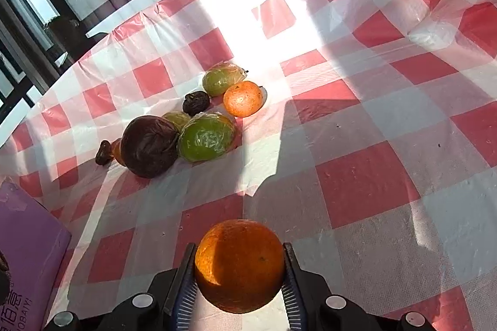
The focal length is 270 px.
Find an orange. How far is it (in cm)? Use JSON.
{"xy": [240, 264], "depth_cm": 9.4}
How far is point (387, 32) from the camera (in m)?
0.264
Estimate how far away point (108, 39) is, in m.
0.352
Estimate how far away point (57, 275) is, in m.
0.258
